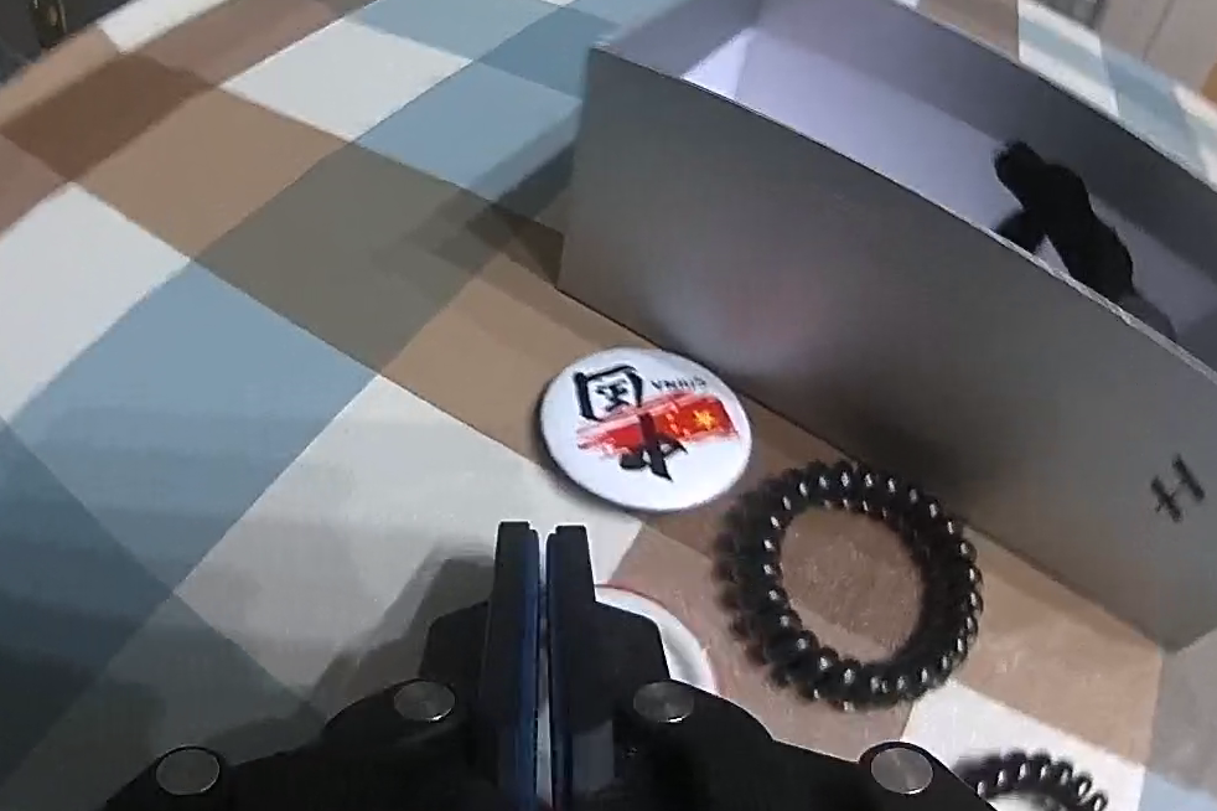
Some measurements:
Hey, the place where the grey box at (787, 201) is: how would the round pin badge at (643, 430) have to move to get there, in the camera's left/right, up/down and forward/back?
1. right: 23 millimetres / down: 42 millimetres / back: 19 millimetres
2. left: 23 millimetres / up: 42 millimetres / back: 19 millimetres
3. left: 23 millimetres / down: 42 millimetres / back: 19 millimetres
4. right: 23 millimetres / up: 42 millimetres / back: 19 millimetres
4
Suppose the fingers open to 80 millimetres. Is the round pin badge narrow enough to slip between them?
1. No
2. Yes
2
